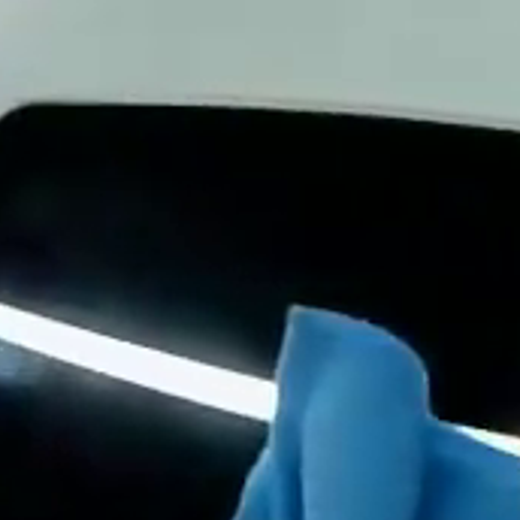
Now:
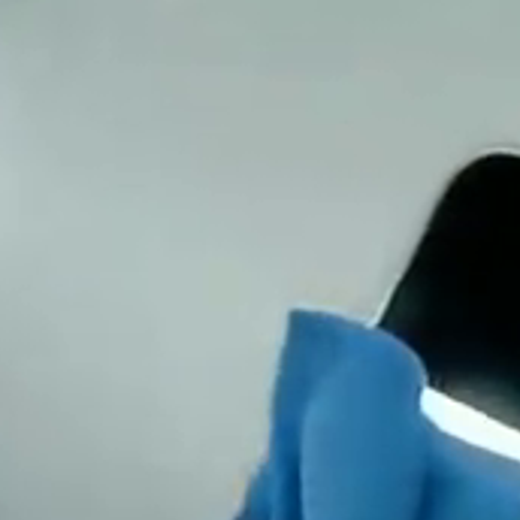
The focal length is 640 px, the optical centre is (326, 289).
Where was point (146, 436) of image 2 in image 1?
out of view
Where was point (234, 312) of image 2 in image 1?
out of view
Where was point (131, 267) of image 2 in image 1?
out of view
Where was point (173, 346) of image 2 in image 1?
out of view
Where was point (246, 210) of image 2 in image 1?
out of view
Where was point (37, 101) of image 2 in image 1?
out of view
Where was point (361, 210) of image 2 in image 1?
out of view
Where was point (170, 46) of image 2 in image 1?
out of view
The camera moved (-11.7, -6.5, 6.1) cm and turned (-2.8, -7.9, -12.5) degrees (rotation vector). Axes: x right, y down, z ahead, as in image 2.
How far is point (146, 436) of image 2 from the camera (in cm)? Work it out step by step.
Match in image 1: out of view, so can't triangulate
Depth ≈ 15.8 cm
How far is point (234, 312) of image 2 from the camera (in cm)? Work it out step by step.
Match in image 1: out of view, so can't triangulate
Depth ≈ 16.8 cm
